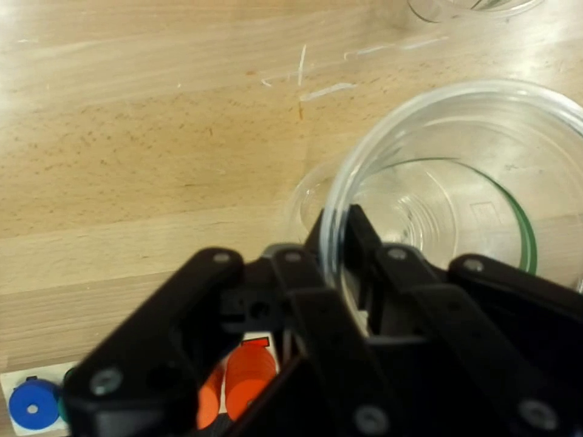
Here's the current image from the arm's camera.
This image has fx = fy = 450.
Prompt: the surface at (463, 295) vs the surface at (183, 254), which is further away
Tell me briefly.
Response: The surface at (183, 254) is further away.

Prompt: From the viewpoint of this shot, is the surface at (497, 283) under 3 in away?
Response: no

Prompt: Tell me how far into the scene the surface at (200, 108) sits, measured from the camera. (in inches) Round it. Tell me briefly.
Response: 12 in, roughly.

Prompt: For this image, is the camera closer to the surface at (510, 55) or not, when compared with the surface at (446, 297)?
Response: no

